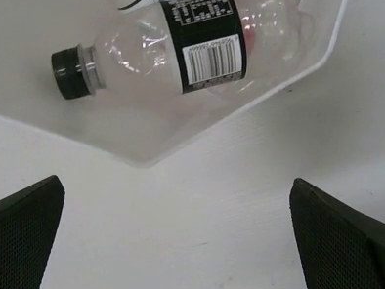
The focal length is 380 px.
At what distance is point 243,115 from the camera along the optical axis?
43.8 cm

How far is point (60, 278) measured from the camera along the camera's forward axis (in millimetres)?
545

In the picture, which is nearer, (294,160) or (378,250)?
(378,250)

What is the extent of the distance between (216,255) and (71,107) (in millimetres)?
295

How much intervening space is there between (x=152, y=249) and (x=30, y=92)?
0.319 m

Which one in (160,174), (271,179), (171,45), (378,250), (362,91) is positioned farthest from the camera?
(160,174)

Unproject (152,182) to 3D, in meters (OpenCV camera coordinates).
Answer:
(-0.050, 0.047, 0.482)

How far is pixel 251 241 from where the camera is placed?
45.3cm

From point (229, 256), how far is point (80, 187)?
216 millimetres

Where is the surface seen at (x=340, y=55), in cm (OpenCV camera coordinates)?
(15.5, -9.4, 39.9)

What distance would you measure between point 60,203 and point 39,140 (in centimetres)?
40.6

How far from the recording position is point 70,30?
10.43 inches

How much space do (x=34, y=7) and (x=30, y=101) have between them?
0.213 feet

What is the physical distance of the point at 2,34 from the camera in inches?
8.72

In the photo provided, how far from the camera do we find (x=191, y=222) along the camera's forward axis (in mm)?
474

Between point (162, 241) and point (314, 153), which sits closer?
point (314, 153)

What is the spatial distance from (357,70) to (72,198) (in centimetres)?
38.8

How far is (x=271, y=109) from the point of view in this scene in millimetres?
427

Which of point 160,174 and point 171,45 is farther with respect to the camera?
point 160,174

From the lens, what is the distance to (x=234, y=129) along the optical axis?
1.451 ft

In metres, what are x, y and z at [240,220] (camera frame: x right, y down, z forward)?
(0.057, 0.091, 0.454)

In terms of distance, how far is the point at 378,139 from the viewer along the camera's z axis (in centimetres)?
39.8

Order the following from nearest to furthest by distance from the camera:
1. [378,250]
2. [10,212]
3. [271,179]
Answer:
[378,250], [10,212], [271,179]
